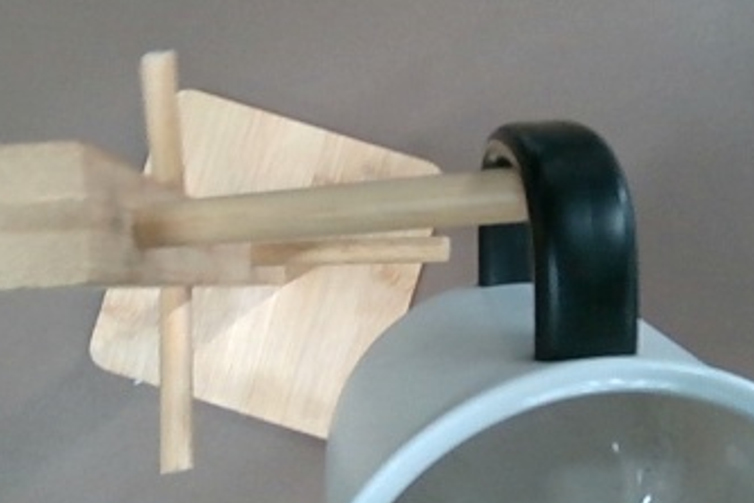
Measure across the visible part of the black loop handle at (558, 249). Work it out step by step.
Actual span ≈ 4.0 cm
Edges: (558, 122), (558, 362)
Span in the image = 362 - 122 = 240 px
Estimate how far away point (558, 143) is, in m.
0.14
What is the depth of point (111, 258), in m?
0.17
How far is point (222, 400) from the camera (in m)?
0.48
